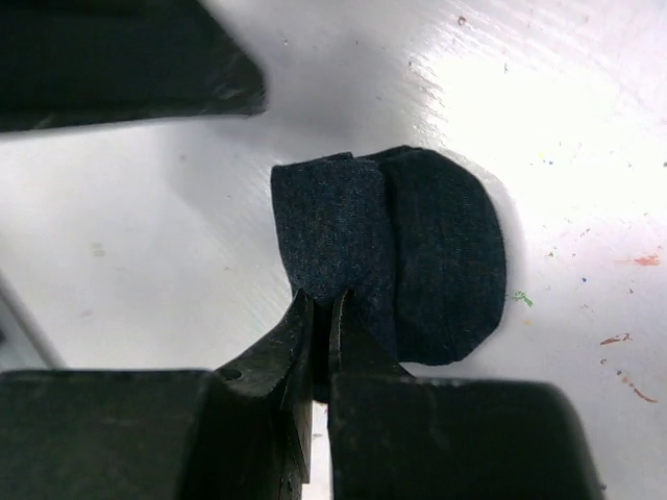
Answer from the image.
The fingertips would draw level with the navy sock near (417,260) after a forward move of 1.1 centimetres.
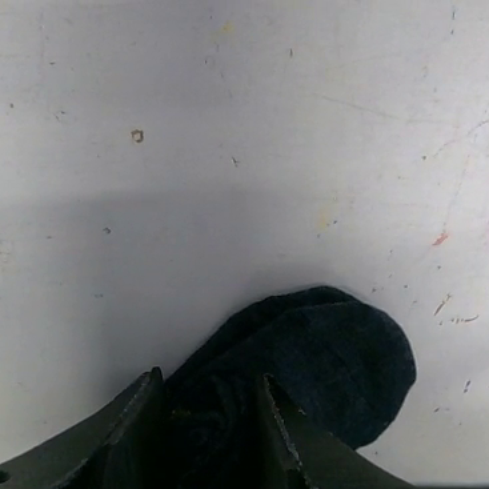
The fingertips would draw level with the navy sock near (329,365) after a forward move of 1.0 centimetres.
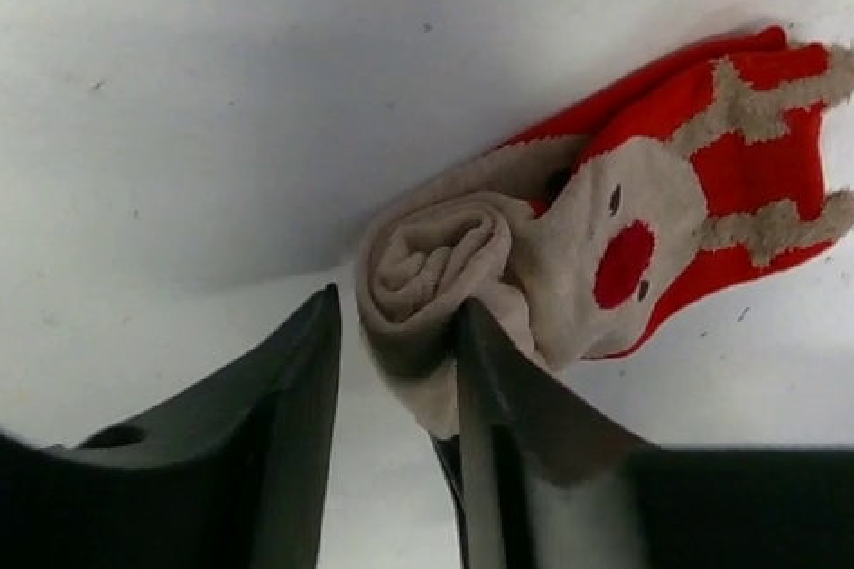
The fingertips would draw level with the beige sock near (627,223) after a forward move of 2.4 centimetres.
